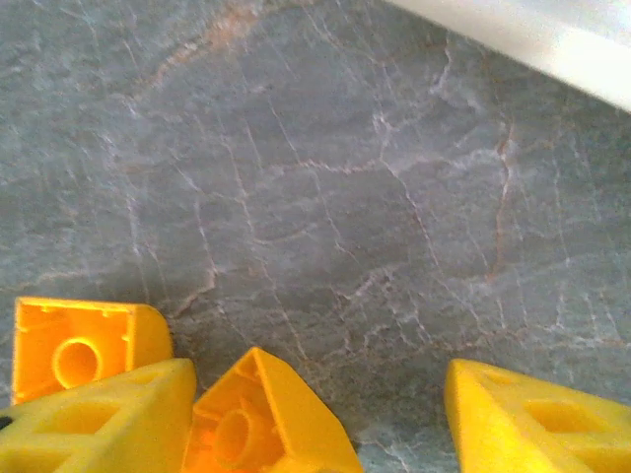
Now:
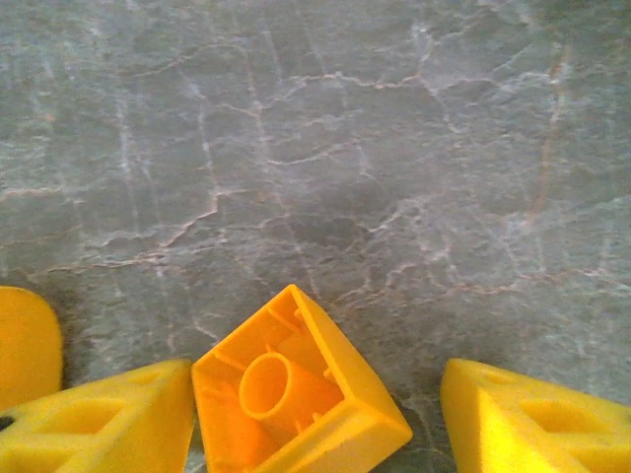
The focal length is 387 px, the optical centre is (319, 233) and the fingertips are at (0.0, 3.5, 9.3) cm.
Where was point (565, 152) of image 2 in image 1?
[517, 219]
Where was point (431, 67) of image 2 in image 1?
[391, 151]
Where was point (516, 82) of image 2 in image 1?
[468, 159]
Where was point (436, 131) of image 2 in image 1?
[400, 207]
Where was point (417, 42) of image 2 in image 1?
[378, 130]
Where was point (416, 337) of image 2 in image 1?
[393, 391]
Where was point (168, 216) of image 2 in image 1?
[173, 292]
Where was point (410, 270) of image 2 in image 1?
[384, 331]
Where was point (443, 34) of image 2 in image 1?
[400, 122]
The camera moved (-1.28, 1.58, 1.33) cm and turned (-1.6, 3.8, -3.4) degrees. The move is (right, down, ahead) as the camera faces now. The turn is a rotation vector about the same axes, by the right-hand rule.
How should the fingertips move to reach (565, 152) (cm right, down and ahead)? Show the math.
In image 1: (517, 219)
Lens distortion: small
With the camera's turn undone = (517, 219) rotated by (1.6, -3.8, 3.4) degrees = (487, 219)
Disparity in x = 487 - 565 = -78 px
Pixels from centre = 487 - 319 = 168 px
Depth = (focal length × move right - pixels from centre × move ahead) / disparity = (387 × (-1.28) - 168 × 1.33) / (-78) = (-495.36 - 223.44) / (-78) = -718.8 / (-78) = 9.2 cm
Right of the camera = (x - centre x) × depth / focal length = (565 - 319) × 9.2 / 387 = 5.8 cm
Down from the camera = (y - centre y) × depth / focal length = (152 - 233) × 9.2 / 387 = -1.9 cm
From the fingertips = (right, down, depth) - fingertips = (5.8, -1.9, 9.2) - (0.0, 3.5, 9.3) = (5.8, -5.4, -0.1) cm
If I closed now, would that point be between the fingertips? no
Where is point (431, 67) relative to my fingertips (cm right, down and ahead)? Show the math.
In image 1: (391, 151)
Lens distortion: small
With the camera's turn undone = (391, 151) rotated by (1.6, -3.8, 3.4) degrees = (370, 144)
Disparity in y = 144 - 67 = 77 px
Pixels from centre = 144 - 233 = -89 px
Depth = (focal length × move down - pixels from centre × move ahead) / disparity = (387 × 1.58 - (-89) × 1.33) / 77 = (611.46 - (-118.37)) / 77 = 729.83 / 77 = 9.5 cm
Right of the camera = (x - centre x) × depth / focal length = (431 - 319) × 9.5 / 387 = 2.7 cm
Down from the camera = (y - centre y) × depth / focal length = (67 - 233) × 9.5 / 387 = -4.1 cm
From the fingertips = (right, down, depth) - fingertips = (2.7, -4.1, 9.5) - (0.0, 3.5, 9.3) = (2.7, -7.6, 0.2) cm
If I closed now, would that point be between the fingertips? no
